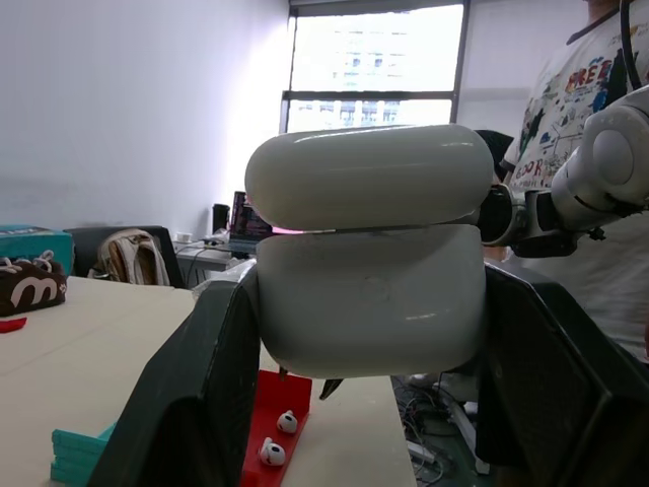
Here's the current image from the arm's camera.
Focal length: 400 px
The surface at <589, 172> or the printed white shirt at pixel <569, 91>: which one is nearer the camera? the surface at <589, 172>
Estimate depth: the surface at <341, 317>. 84mm
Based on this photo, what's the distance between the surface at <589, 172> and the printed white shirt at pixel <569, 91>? 607mm
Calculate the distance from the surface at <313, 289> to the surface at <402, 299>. 19mm
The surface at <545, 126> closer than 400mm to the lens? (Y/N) N
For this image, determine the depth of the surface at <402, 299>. 83mm
